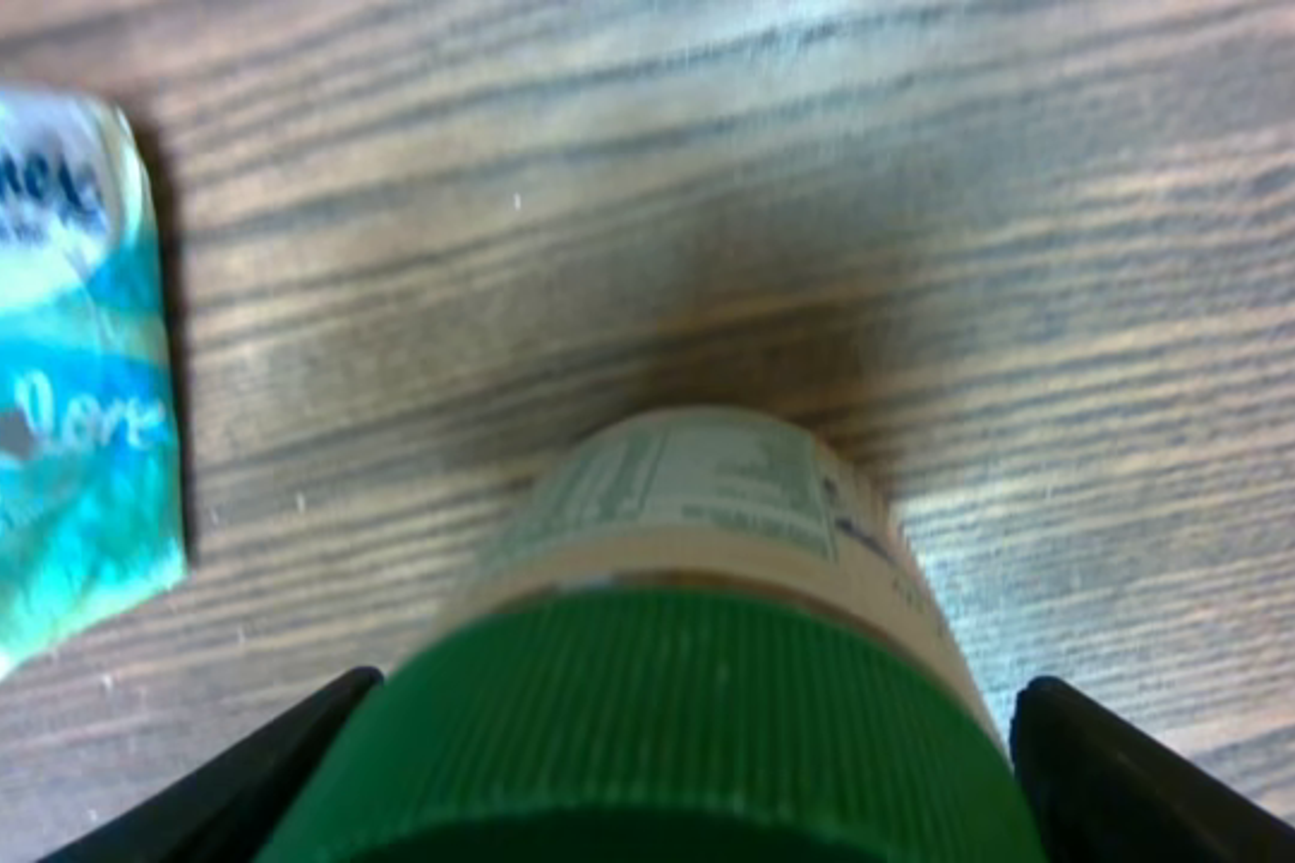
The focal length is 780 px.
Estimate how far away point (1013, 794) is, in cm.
6.8
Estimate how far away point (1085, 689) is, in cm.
13.5
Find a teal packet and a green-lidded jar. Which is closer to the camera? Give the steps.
Teal packet: at (75, 538), depth ≈ 10.7 cm
Green-lidded jar: at (778, 705), depth ≈ 5.7 cm
Depths: 5.7 < 10.7
Closer to the camera: green-lidded jar
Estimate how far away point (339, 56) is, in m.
0.110
